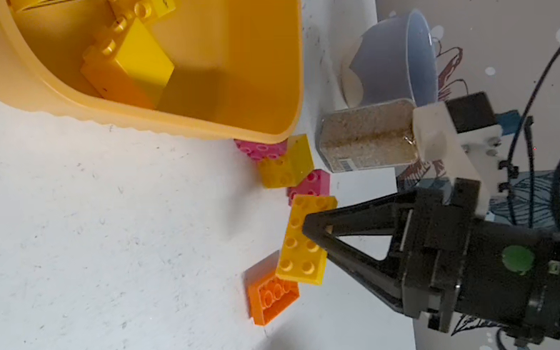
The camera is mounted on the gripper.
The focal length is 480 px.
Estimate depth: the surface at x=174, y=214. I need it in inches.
About 13.0 in
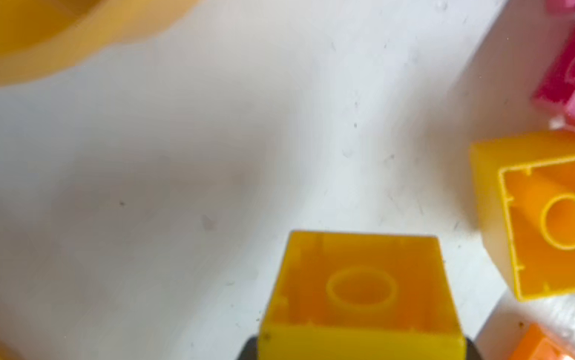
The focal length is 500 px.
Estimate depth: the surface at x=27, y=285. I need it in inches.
About 7.6 in
